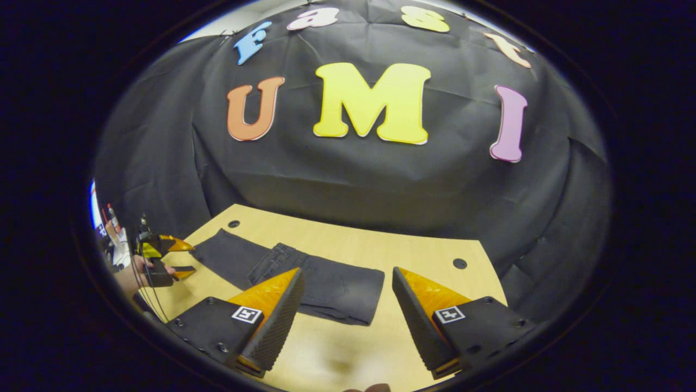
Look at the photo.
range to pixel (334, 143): 54.0 centimeters.
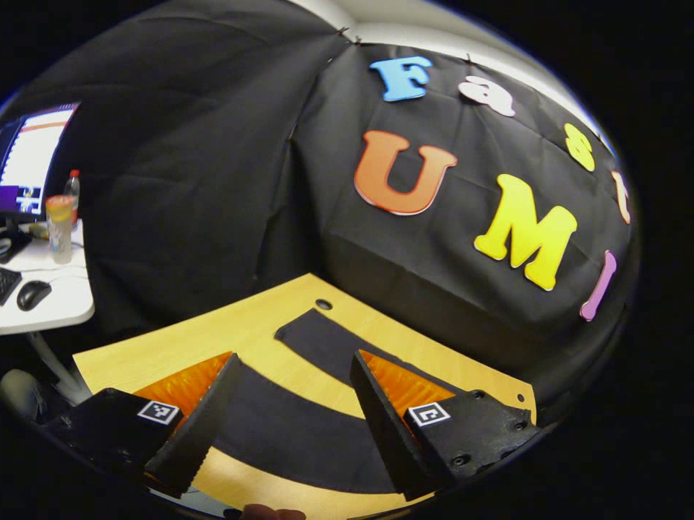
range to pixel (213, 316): 37.8 centimeters.
